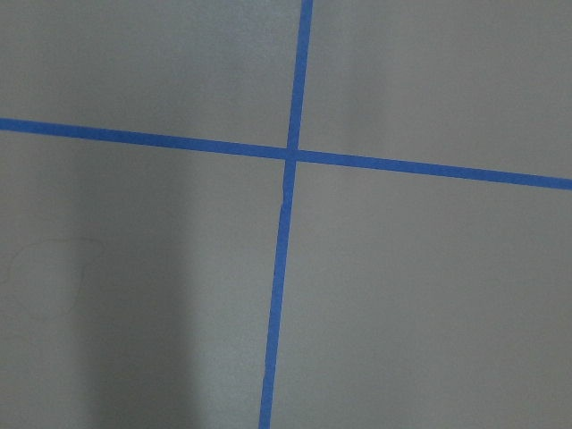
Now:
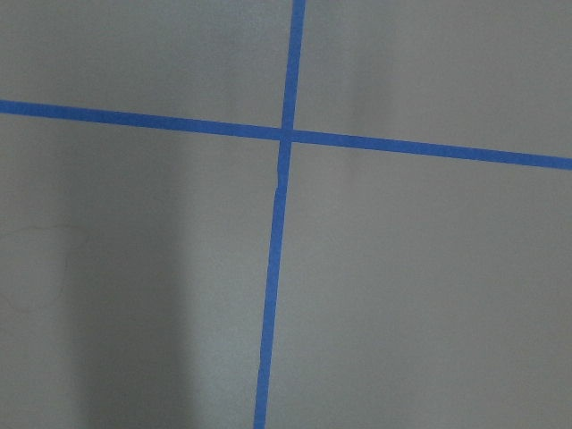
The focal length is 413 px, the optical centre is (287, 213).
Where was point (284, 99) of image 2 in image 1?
[290, 121]
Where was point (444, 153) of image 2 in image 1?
[439, 172]
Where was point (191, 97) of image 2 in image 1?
[203, 119]
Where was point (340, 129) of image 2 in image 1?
[341, 149]
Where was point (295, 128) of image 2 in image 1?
[300, 148]
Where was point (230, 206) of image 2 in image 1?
[238, 220]
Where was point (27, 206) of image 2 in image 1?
[46, 220]
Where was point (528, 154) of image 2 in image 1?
[518, 173]
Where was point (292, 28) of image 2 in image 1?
[298, 56]
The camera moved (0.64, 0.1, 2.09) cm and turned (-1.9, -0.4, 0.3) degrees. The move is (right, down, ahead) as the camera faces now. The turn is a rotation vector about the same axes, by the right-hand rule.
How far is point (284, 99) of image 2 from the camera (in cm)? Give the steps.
Same point in image 1: (290, 121)
Lens distortion: small
With the camera's turn undone = (290, 121) rotated by (1.9, 0.4, -0.3) degrees = (292, 106)
Parallax in x = 292 - 284 = 8 px, too small to triangulate
Depth ≈ 33.6 cm
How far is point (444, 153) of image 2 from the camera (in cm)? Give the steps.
Same point in image 1: (439, 172)
Lens distortion: small
With the camera's turn undone = (439, 172) rotated by (1.9, 0.4, -0.3) degrees = (443, 157)
Parallax in y = 157 - 153 = 4 px, too small to triangulate
Depth ≈ 35.1 cm
